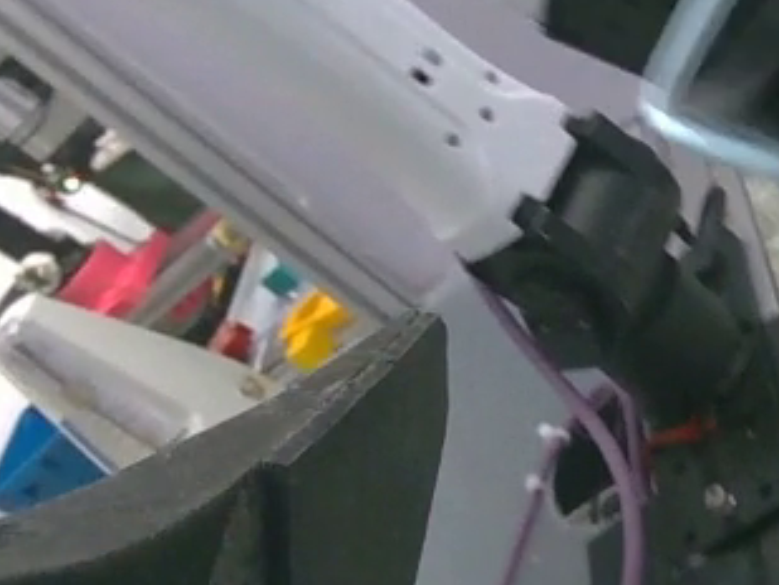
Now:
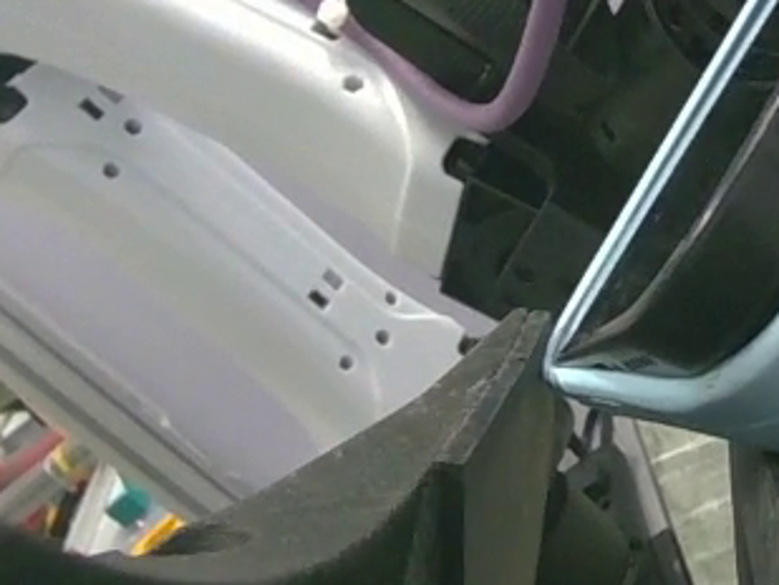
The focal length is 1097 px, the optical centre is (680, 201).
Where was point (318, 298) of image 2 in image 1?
[422, 76]
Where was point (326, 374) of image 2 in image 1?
[436, 151]
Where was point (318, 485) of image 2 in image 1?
on the gripper
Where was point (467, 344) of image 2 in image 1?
[575, 128]
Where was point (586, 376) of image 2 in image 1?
moved
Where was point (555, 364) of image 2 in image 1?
moved
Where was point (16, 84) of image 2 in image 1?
out of view
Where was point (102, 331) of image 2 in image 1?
[238, 114]
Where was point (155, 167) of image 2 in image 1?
out of view
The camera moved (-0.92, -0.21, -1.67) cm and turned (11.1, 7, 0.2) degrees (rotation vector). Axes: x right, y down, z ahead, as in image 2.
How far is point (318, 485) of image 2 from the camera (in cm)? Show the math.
In image 1: it moves with the camera, so can't triangulate
Estimated depth: about 8.7 cm
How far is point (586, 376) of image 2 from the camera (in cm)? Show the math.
In image 1: it moved, so can't triangulate
Estimated depth: about 10.1 cm
